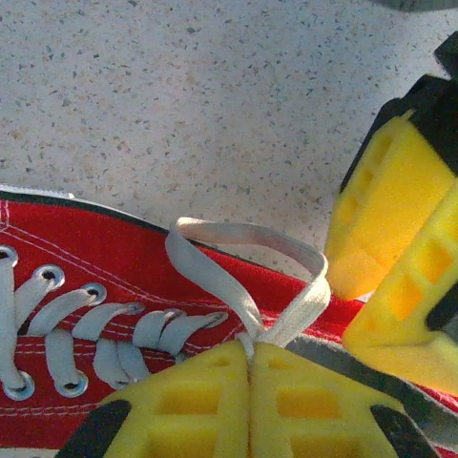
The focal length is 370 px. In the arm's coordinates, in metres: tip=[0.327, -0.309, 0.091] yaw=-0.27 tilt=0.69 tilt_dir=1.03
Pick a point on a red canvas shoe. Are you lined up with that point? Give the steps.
Red canvas shoe: pixel (67, 302)
Spot straight below the gripper: (211, 335)
Gap right in the picture ≈ -0.052 m
Gap up in the picture ≈ 0.015 m
Picture right, in the arm's axes = (cos(yaw), sin(yaw)) = (cos(-0.27), sin(-0.27)) = (0.964, -0.267)
Picture up, in the arm's axes = (-sin(yaw), cos(yaw)) = (0.267, 0.964)
Move = gap right × picture right + gap up × picture up = -0.052 × (0.964, -0.267) + 0.015 × (0.267, 0.964) = (-0.046, 0.028) m
Target = tip + move = (0.327, -0.309) + (-0.046, 0.028) = (0.281, -0.281) m
Length of the move = √((-0.046)² + 0.028²) = 0.054 m
Lined up (within 0.02 m)? 0.054 ≥ 0.02, so no
